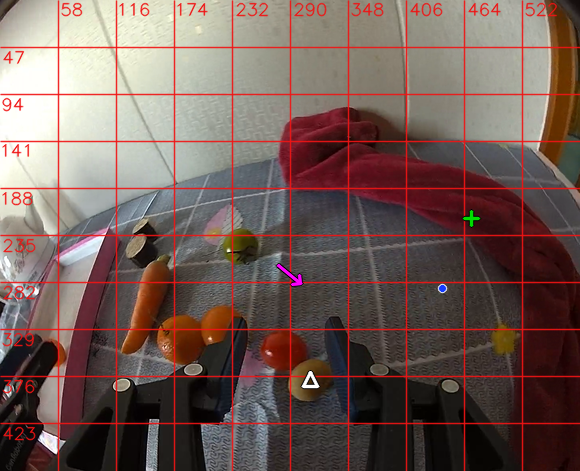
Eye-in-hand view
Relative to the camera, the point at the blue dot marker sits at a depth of 16.8 centimeters.
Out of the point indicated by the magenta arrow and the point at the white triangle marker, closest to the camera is the point at the white triangle marker.
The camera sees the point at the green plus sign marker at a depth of 17.6 centimeters.
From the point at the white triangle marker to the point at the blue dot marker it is 12.7 centimeters.
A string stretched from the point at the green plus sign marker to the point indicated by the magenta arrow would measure 16.6 centimeters.
